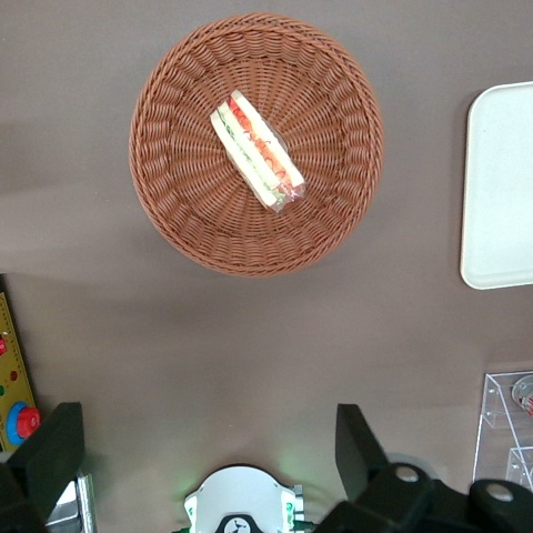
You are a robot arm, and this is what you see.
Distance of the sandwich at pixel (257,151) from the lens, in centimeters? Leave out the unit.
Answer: 45.7
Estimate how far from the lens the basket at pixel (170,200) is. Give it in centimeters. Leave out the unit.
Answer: 54.1
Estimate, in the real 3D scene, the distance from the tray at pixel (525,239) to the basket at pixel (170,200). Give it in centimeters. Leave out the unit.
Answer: 48.2
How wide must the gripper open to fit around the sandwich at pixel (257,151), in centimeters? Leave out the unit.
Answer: 5.3
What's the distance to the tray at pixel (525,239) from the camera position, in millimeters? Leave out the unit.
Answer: 586
